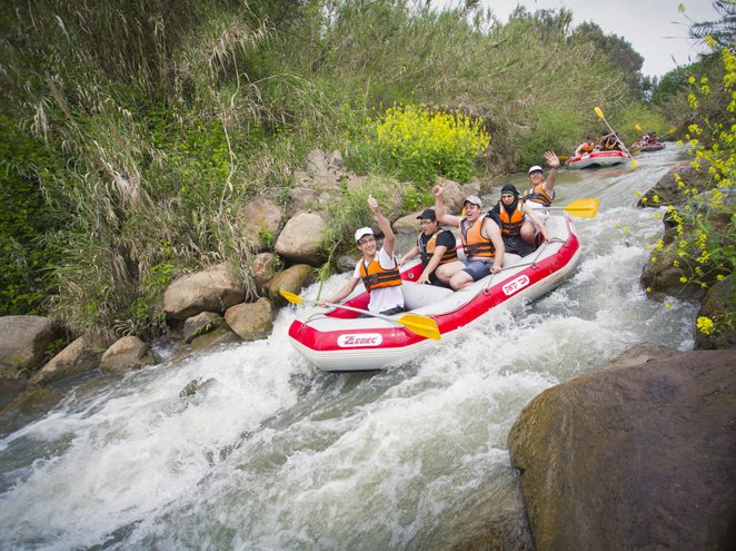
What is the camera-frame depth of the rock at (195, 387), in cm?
387.1
